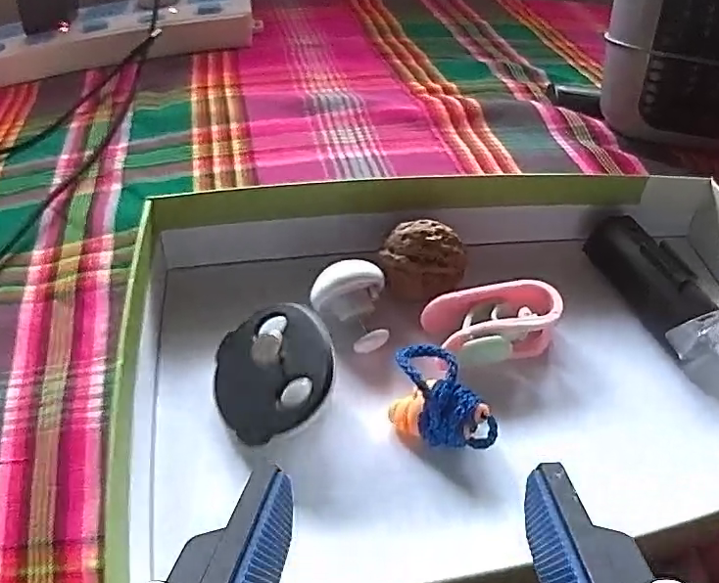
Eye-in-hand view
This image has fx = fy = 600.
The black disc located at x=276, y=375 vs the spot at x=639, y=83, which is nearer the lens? the black disc located at x=276, y=375
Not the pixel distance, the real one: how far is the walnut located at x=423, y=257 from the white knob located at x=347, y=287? 2.9 centimeters
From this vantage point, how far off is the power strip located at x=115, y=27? 37.1 centimeters
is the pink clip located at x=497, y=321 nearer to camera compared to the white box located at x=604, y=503 no
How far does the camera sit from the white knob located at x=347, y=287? 19.7 centimeters
